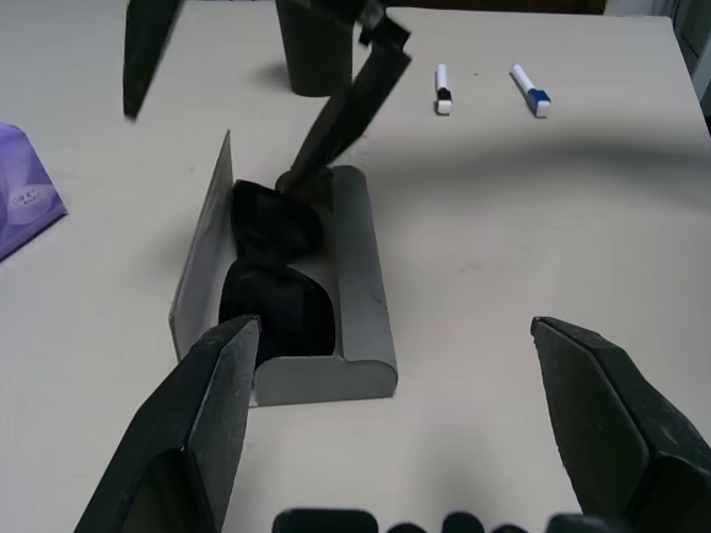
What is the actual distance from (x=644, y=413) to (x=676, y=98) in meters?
0.436

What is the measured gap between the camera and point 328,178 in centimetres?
28.9

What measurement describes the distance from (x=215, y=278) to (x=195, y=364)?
14.2 cm

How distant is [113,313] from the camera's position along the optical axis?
0.797 ft

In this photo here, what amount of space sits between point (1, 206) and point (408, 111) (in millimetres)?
306

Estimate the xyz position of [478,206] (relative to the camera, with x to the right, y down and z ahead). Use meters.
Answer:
(0.077, -0.037, 0.303)

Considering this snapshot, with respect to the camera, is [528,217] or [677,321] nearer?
[677,321]

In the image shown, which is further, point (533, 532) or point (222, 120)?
point (222, 120)

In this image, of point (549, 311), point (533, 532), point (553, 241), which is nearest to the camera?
point (533, 532)

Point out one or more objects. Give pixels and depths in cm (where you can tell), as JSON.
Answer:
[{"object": "grey glasses case", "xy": [364, 280]}, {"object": "black sunglasses", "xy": [271, 273], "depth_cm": 22.1}]

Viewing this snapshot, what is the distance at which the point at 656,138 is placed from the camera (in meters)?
0.362

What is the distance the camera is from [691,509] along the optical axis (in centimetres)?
6.8

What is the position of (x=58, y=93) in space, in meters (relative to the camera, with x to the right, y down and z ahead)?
(-0.305, -0.177, 0.491)

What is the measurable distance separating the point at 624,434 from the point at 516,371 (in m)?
0.130

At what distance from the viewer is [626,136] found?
0.365 meters

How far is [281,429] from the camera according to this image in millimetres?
189

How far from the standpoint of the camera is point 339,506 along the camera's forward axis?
0.538ft

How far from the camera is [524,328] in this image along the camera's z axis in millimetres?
224
